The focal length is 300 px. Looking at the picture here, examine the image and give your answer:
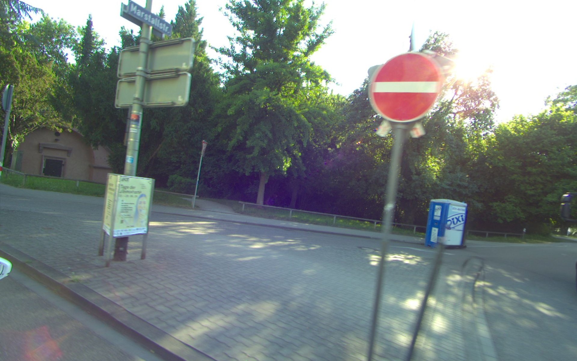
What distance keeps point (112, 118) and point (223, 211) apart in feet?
22.5

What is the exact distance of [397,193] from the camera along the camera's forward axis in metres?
21.0

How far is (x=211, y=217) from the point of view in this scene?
12773 mm

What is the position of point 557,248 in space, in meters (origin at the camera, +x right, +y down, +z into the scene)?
(10.26, 2.20, 11.36)

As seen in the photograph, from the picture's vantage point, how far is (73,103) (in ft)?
45.6

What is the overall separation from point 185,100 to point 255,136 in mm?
10500

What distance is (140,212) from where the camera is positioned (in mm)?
4620

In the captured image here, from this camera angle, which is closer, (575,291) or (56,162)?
(575,291)

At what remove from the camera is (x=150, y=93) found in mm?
4590

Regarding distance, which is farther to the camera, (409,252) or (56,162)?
(56,162)

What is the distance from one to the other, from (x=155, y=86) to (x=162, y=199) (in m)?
11.5

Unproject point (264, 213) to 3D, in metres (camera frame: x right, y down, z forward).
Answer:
(-1.39, 1.34, 16.62)

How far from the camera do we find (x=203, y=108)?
47.3ft

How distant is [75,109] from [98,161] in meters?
12.4

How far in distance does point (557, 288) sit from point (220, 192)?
101 feet

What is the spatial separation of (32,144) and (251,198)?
16702 mm

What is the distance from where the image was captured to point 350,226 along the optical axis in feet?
53.4

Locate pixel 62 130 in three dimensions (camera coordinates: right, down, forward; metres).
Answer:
(-17.62, -4.32, 23.02)

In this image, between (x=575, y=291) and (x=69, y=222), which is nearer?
(x=69, y=222)

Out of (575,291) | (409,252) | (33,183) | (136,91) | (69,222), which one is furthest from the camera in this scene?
(33,183)

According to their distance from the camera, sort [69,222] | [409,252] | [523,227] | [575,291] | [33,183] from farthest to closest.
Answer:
1. [523,227]
2. [33,183]
3. [409,252]
4. [575,291]
5. [69,222]

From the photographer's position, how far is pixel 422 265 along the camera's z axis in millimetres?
8217

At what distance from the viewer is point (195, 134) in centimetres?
1475
